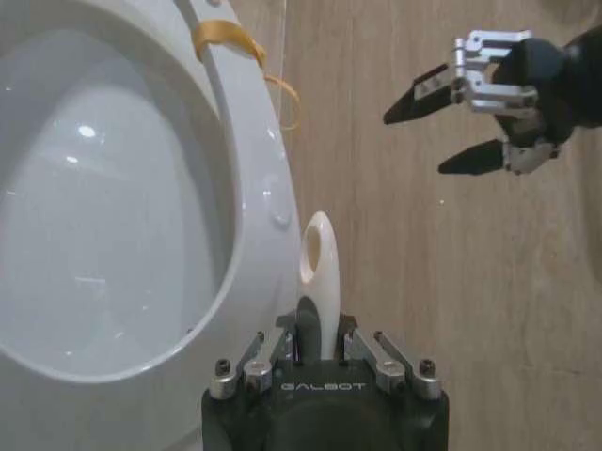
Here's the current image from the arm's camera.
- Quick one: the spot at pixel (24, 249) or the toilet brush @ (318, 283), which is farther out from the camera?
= spot at pixel (24, 249)
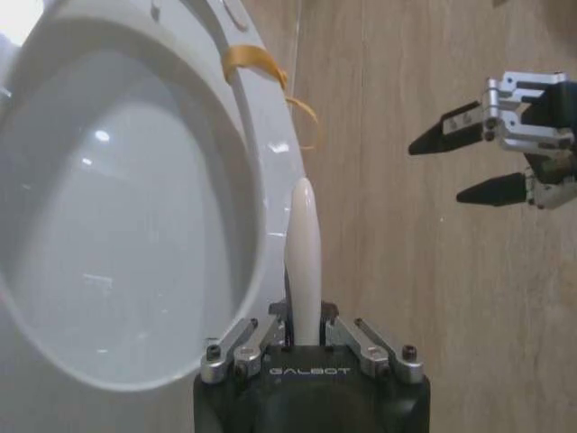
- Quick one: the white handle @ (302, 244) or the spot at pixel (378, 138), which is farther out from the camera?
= spot at pixel (378, 138)
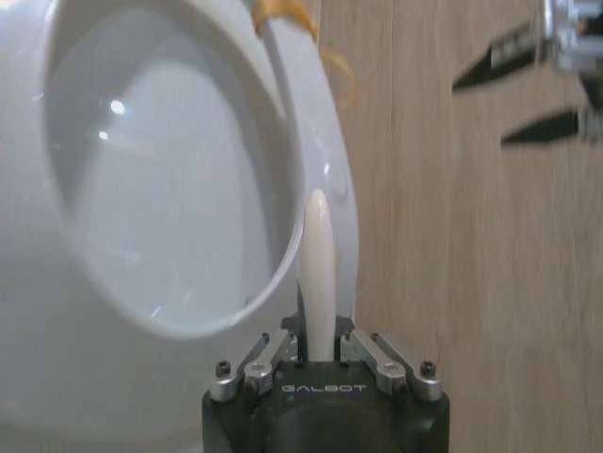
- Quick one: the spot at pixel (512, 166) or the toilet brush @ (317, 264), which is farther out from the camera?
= spot at pixel (512, 166)
